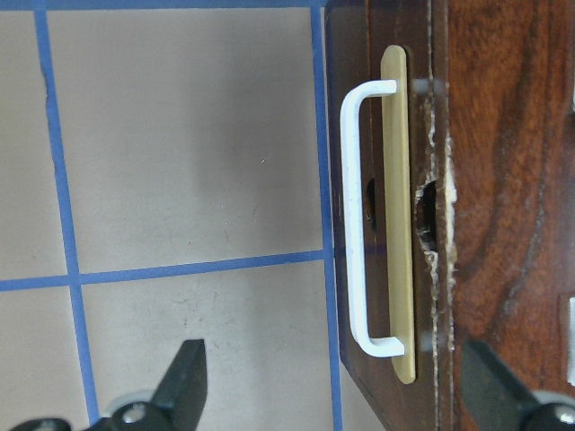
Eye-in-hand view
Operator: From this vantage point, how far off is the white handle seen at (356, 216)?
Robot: 25.1 centimeters
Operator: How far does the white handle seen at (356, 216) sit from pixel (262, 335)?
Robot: 22.4 centimeters
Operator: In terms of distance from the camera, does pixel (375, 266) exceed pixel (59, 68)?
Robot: no
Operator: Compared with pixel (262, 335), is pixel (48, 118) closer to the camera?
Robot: yes
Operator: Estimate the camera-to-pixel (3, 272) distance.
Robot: 37.4 centimeters
